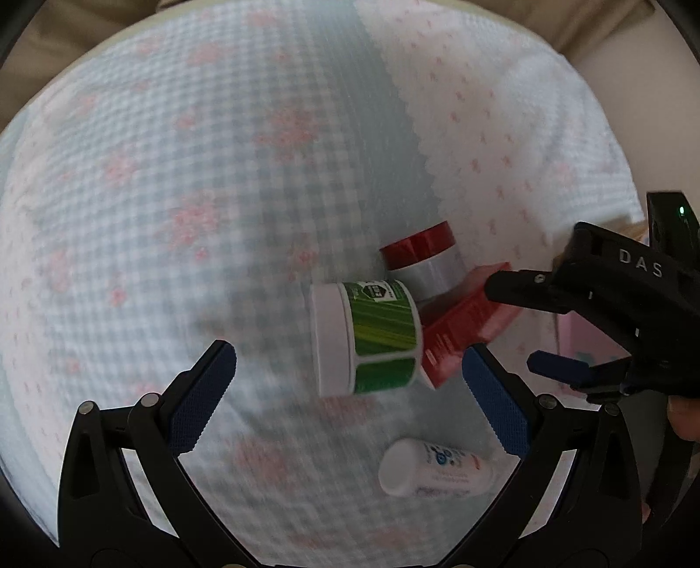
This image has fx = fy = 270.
In this photo, of point (385, 223) and point (410, 282), the more distant one is point (385, 223).
For point (272, 427) versus point (211, 73), the deeper object is point (211, 73).
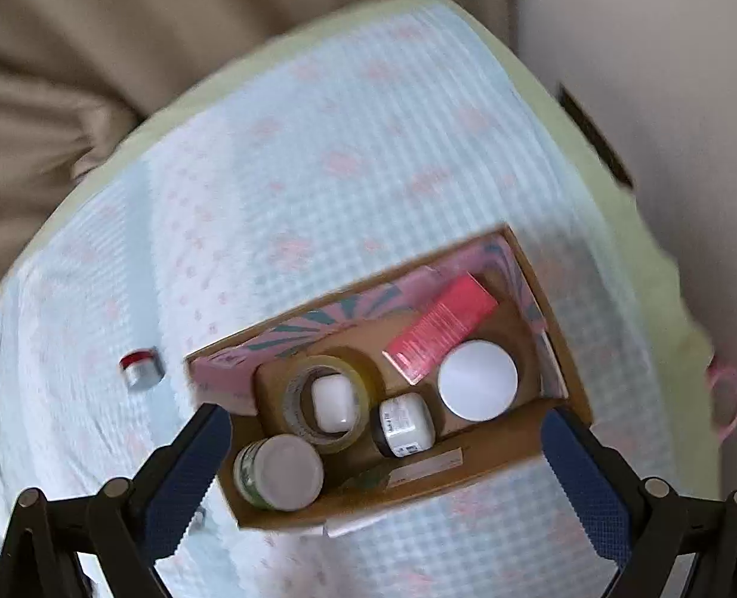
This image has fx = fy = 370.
In this photo, of point (317, 549) and point (295, 529), the more distant one is point (317, 549).
For point (558, 284) versus point (489, 29), the deeper object is point (489, 29).
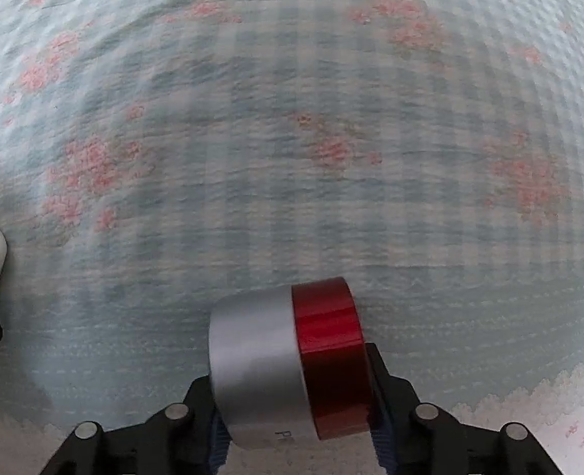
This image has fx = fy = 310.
In this photo, of point (152, 438) and point (430, 263), the more distant one is point (430, 263).
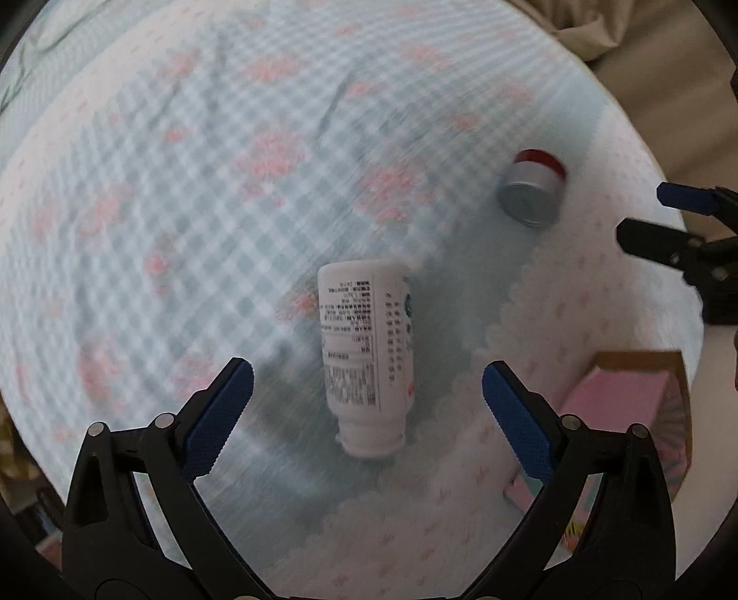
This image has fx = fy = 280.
In this photo, of point (445, 110) and point (166, 285), the more distant one is point (445, 110).
